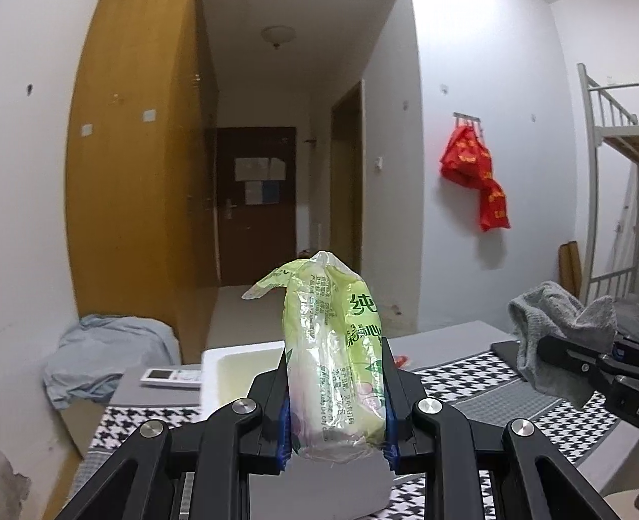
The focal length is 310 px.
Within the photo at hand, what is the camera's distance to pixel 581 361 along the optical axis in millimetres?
130

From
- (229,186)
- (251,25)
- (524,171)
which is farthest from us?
(229,186)

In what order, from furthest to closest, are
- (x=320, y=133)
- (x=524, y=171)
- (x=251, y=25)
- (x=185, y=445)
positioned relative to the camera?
(x=320, y=133) > (x=251, y=25) > (x=524, y=171) > (x=185, y=445)

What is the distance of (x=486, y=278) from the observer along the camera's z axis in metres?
1.71

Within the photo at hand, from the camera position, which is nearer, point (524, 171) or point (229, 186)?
point (524, 171)

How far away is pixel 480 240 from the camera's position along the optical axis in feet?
5.42

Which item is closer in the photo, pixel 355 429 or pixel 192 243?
pixel 355 429

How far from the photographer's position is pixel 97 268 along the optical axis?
127.9cm

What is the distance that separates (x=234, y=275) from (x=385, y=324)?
250.2 centimetres

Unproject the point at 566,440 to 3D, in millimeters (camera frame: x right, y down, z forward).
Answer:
(374, 277, 301)

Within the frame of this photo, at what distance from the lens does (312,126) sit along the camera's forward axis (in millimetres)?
3708

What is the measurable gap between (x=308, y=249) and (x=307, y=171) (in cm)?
103.8

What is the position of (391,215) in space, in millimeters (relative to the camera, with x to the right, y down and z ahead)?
(446, -275, 1874)

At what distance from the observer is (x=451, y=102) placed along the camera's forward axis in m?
1.46

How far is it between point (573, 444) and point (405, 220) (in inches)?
59.81

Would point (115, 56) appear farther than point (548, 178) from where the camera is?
No

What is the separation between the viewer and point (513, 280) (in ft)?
5.86

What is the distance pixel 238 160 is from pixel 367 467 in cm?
394.6

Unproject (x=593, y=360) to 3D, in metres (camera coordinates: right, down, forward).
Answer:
(0.164, 0.060, 0.125)

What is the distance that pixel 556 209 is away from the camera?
5.961 feet

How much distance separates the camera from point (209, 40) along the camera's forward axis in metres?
2.13

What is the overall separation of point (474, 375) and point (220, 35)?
291.9 cm

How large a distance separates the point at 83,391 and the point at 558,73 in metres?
3.61
